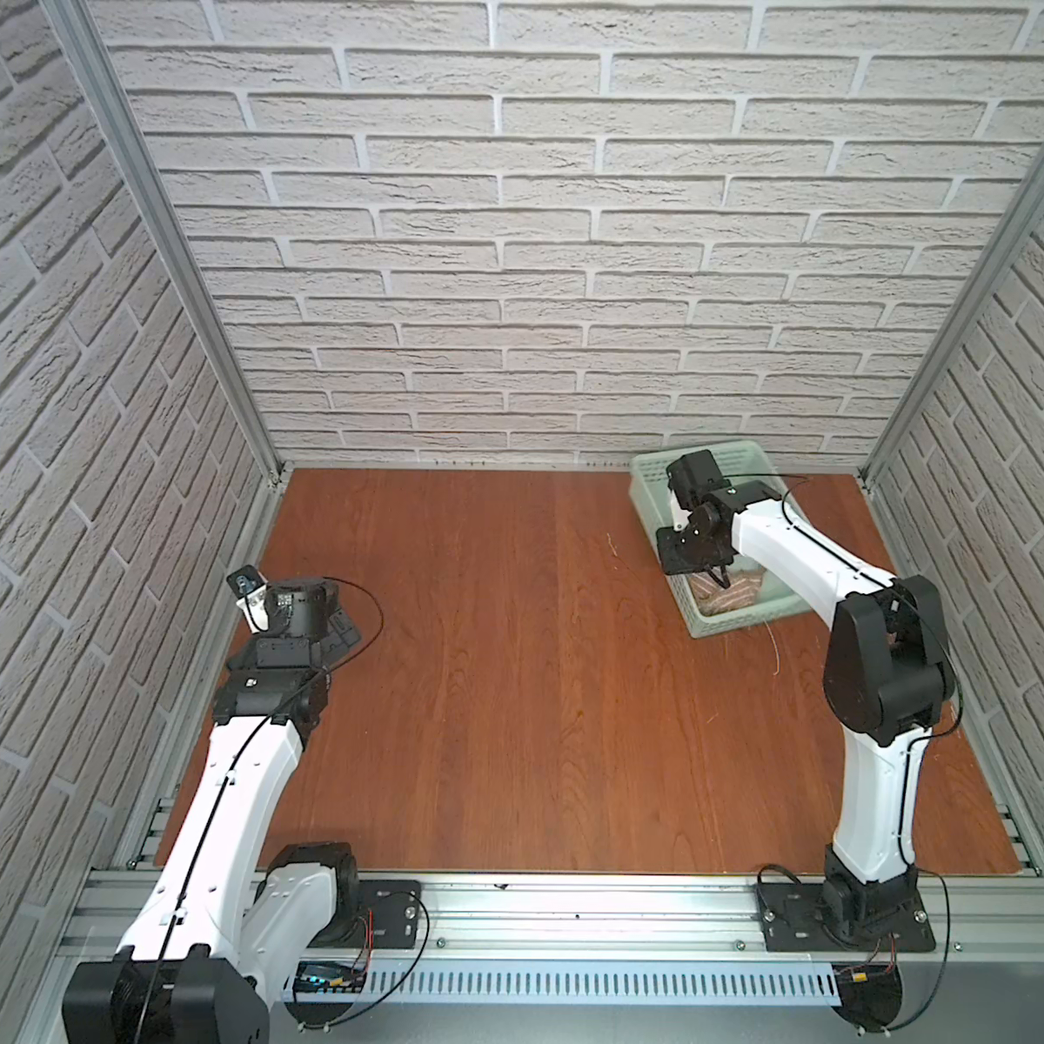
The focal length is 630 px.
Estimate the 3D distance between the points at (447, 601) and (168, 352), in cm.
56.0
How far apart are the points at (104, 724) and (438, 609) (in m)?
0.47
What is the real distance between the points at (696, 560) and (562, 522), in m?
0.34
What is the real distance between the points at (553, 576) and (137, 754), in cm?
65.6
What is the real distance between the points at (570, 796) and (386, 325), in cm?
77.7
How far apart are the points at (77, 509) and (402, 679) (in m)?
0.47
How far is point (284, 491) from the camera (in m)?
1.21
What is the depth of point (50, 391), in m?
0.70
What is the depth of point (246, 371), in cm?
109.6
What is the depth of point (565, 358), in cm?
108.5
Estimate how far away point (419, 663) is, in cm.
97.6
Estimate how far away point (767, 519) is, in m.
0.68
